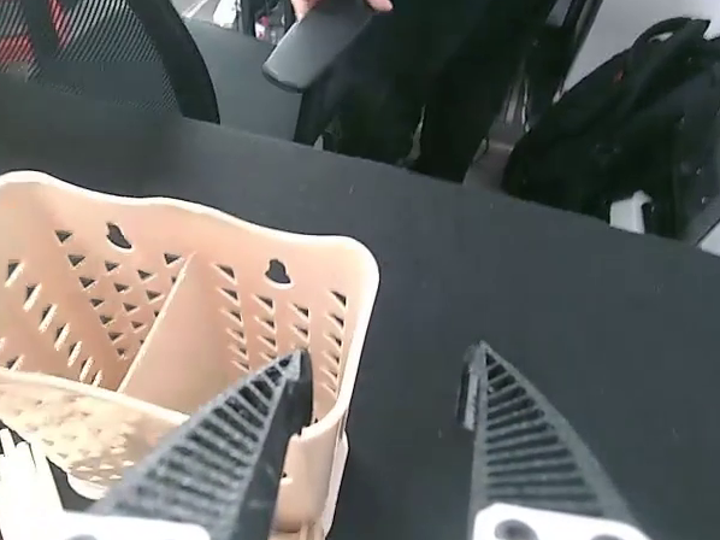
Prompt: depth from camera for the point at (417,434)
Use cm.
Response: 30.5

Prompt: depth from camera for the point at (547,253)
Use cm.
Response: 37.2

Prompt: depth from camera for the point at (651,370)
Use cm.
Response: 33.0

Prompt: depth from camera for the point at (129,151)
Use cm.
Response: 41.7

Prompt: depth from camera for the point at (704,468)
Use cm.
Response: 30.2

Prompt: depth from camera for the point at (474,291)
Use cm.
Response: 35.5

